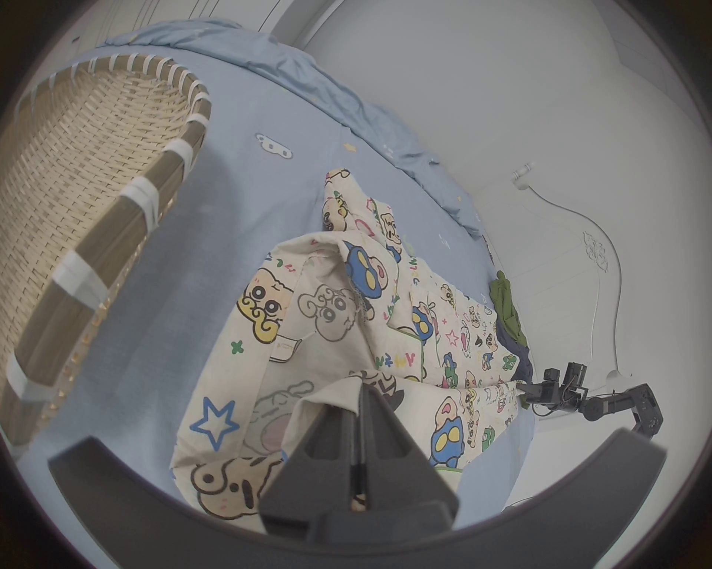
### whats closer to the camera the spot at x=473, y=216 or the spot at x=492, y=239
spot at x=473, y=216

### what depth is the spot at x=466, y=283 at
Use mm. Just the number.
431

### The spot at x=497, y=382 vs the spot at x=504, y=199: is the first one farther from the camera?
no

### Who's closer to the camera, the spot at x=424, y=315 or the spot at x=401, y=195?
spot at x=424, y=315

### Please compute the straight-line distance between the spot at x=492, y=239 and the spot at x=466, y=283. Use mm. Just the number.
878

